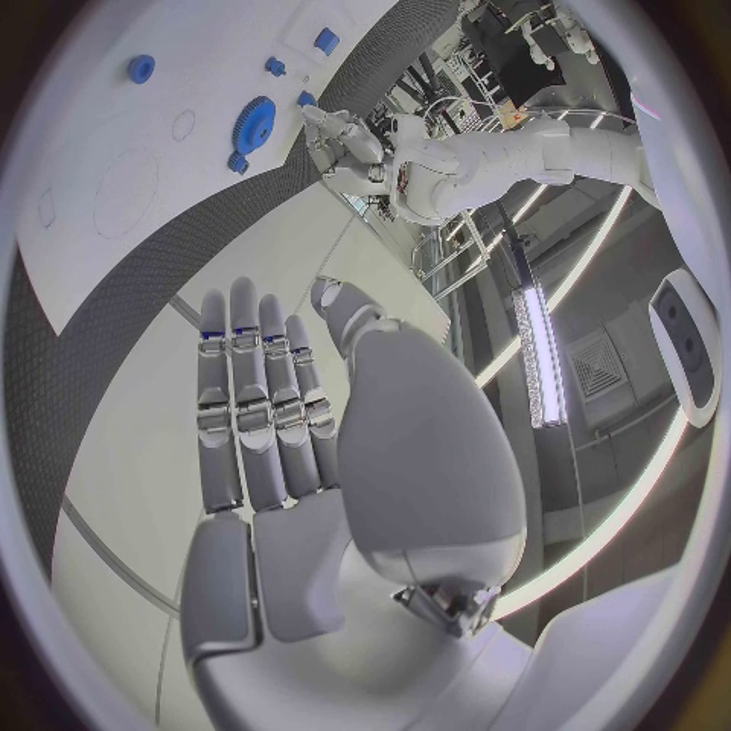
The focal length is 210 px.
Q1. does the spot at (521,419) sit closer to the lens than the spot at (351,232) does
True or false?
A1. false

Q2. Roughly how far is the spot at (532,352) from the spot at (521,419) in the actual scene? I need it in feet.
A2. 7.1

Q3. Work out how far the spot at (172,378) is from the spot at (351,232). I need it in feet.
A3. 4.6

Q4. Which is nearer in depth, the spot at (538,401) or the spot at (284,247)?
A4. spot at (538,401)

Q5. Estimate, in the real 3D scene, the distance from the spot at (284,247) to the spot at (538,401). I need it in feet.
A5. 4.9

